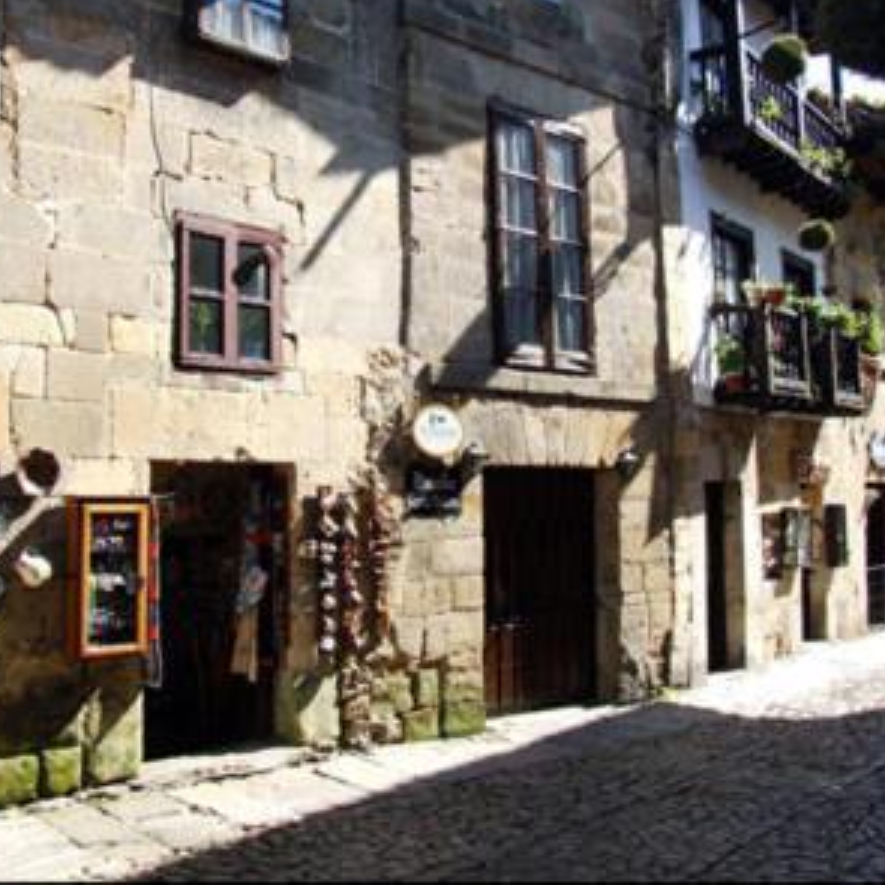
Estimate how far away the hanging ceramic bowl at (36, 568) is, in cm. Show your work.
Endpoints: (32, 548), (32, 589)
Real span ≈ 21.1 cm
Span in the image = 589 − 548 = 41 px
Focal length ≈ 1210 px
Distance = focal length × real span ÷ span in the image = 1210 × 21.1 ÷ 41 = 622.7 cm
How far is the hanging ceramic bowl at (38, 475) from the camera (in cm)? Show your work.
Endpoints: (38, 446), (38, 497)
Real span ≈ 26.7 cm
Span in the image = 497 − 446 = 51 px
Distance = focal length × real span ÷ span in the image = 1210 × 26.7 ÷ 51 = 633.5 cm
